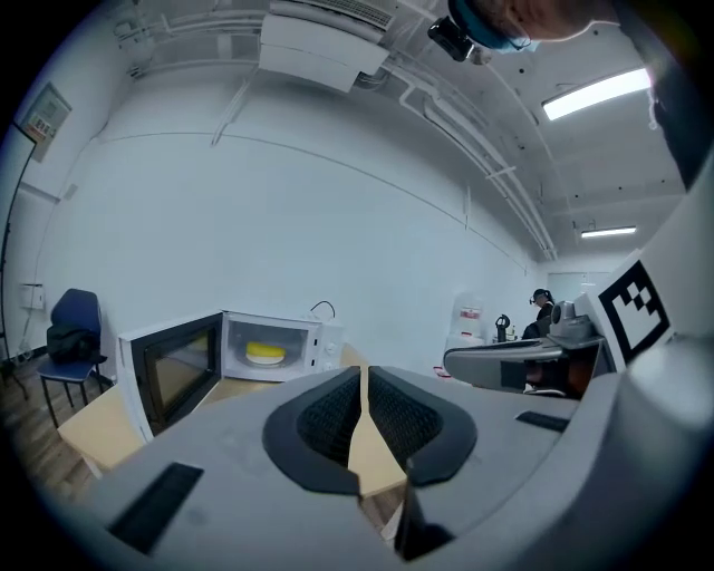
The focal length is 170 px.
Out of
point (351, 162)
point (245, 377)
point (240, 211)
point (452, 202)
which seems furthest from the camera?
point (452, 202)

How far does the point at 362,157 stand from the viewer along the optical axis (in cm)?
119.6

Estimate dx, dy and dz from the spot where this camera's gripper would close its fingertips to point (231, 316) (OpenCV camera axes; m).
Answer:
(-0.395, 0.044, 0.325)

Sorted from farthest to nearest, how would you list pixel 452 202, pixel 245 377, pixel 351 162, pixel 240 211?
1. pixel 452 202
2. pixel 351 162
3. pixel 240 211
4. pixel 245 377

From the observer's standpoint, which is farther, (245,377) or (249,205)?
(249,205)

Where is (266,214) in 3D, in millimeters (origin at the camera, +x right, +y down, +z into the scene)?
(-583, -435, 934)

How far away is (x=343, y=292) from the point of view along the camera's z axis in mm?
1147

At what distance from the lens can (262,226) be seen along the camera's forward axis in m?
0.929

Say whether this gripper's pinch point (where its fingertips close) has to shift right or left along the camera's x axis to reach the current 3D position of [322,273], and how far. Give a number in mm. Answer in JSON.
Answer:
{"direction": "left", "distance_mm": 246}

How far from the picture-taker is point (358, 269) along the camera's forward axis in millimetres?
1193

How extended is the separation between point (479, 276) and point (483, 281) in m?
0.147

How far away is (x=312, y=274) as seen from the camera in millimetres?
1064

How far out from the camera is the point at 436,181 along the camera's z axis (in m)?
1.553

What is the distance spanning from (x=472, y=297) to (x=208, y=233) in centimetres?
218.9

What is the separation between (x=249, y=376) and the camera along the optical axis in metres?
0.462

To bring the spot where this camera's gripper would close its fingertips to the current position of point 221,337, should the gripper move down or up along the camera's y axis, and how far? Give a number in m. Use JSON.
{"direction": "down", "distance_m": 0.107}

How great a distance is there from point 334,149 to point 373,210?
0.578 m

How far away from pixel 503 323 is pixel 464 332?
0.608m

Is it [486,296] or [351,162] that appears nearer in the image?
[351,162]

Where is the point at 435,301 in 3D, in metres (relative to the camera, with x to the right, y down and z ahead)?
(0.723, 0.168, 1.507)

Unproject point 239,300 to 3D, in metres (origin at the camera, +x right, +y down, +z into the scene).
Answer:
(-0.715, 0.099, 0.879)

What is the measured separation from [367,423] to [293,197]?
1.228 meters

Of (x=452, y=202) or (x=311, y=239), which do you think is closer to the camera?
(x=311, y=239)

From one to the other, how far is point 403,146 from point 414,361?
2.086m

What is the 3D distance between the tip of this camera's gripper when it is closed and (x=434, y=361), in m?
1.770

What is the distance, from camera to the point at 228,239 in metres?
0.844

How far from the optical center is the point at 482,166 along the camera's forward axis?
140.0 centimetres
